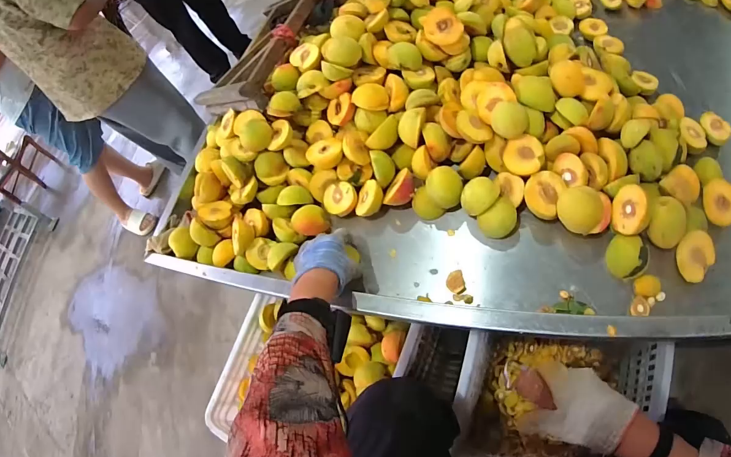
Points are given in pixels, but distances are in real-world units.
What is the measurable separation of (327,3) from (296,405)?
2.374 ft

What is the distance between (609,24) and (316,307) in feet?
2.740

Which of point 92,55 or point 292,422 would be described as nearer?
point 292,422

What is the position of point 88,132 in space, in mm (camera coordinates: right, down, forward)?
(-1076, -364, 1149)

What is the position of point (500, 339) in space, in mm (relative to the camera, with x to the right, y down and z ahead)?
(306, 249, 785)

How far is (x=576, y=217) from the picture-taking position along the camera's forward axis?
443 mm

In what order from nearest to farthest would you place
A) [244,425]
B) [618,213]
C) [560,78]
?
[244,425]
[618,213]
[560,78]

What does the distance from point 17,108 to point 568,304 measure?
1.707m

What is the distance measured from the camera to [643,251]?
0.393 m

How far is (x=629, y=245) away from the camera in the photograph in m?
0.400

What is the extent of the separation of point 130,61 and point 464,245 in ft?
3.102

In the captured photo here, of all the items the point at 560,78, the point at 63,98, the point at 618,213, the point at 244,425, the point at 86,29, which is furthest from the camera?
the point at 63,98

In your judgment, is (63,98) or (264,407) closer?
(264,407)

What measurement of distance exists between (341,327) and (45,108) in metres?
1.348

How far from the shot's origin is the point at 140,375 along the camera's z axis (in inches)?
44.76

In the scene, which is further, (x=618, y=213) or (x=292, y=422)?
(x=618, y=213)

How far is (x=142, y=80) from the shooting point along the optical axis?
35.73 inches

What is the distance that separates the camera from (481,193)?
0.500 meters

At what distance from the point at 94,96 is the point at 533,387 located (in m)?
1.104

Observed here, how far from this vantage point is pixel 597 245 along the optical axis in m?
0.459

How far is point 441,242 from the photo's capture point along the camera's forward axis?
54.7cm

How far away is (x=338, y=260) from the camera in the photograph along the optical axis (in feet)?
1.620

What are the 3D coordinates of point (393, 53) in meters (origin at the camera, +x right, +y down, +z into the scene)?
(0.054, -0.303, 0.609)
